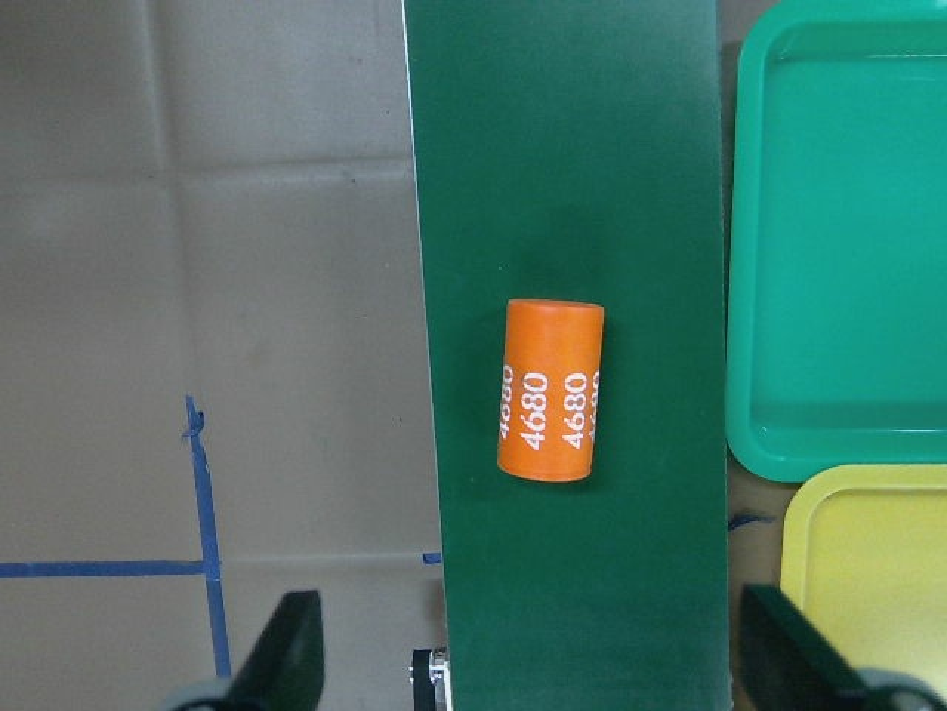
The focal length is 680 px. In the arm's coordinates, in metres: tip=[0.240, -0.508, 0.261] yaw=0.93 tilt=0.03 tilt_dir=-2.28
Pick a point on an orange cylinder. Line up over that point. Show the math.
Orange cylinder: pixel (554, 336)
Spot straight below the gripper: (512, 444)
Error right in the picture: about 0.020 m
Error up in the picture: about 0.052 m
Picture right, in the arm's axes = (cos(yaw), sin(yaw)) = (cos(0.93), sin(0.93)) = (0.598, 0.802)
Picture up, in the arm's axes = (-sin(yaw), cos(yaw)) = (-0.802, 0.598)
Move = error right * picture right + error up * picture up = 0.020 * (0.598, 0.802) + 0.052 * (-0.802, 0.598) = (-0.030, 0.047) m
New position = tip + move = (0.240, -0.508) + (-0.030, 0.047) = (0.210, -0.461) m
Distance to move = sqrt((-0.030)^2 + 0.047^2) = 0.056 m
Lined up before moving (within 0.02 m)? 0.056 >= 0.02, so no
